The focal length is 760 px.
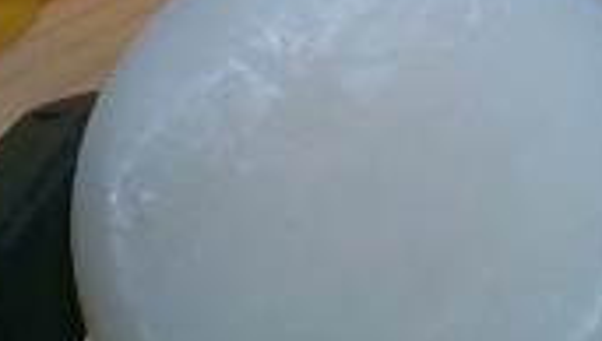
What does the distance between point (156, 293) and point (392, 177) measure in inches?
0.92

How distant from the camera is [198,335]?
6.8 cm

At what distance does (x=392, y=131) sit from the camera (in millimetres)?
71

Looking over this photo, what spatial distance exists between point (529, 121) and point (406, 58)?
0.013 meters

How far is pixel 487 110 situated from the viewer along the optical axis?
71 millimetres

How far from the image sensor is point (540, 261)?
68mm

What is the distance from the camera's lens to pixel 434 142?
70mm

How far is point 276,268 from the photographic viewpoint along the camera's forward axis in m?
0.068

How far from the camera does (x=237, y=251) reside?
0.069 metres

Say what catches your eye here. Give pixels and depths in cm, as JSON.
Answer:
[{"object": "white ball", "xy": [403, 223], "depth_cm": 6.9}]

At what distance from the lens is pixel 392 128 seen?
7.1 cm

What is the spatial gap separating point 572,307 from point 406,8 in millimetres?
31

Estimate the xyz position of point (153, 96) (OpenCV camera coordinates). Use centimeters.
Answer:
(-1.4, -0.7, 7.4)

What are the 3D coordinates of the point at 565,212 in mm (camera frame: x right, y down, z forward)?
(24, 4, 69)
